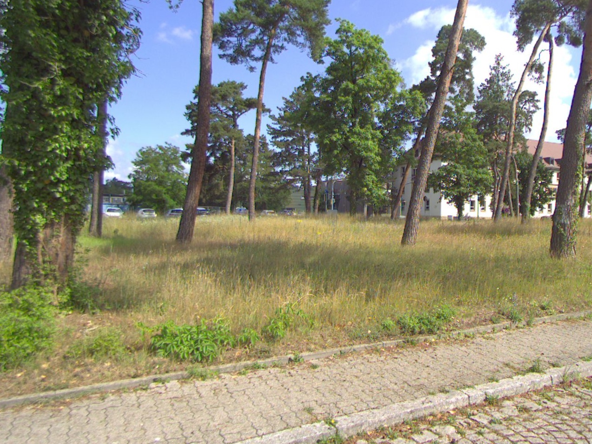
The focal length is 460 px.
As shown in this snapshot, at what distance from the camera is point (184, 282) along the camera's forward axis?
7.03m

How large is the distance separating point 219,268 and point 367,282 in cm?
235

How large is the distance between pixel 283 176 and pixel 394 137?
3163 centimetres

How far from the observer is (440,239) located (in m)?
13.5

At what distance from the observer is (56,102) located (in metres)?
5.07

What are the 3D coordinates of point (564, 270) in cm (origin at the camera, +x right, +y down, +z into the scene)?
(545, 95, 869)

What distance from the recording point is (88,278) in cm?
689

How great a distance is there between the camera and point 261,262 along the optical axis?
28.3 feet

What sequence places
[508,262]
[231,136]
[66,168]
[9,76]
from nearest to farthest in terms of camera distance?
[9,76], [66,168], [508,262], [231,136]

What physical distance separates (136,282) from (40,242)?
1.66m

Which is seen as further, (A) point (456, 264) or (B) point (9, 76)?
(A) point (456, 264)

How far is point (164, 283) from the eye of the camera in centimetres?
701

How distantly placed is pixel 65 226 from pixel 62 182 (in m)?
0.53

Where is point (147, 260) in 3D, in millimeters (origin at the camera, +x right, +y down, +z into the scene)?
(-2741, 697, 9031)

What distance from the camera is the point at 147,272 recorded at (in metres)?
7.67

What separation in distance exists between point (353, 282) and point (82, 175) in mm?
3694

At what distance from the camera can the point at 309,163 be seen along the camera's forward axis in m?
66.6

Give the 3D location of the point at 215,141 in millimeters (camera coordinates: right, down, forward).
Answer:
(-7091, -7017, 42415)

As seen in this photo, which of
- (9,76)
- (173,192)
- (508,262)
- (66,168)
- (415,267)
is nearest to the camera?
(9,76)

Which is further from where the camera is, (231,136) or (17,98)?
(231,136)

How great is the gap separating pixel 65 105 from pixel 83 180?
92 cm

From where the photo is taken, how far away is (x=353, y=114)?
133 feet

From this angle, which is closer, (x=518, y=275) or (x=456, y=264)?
(x=518, y=275)
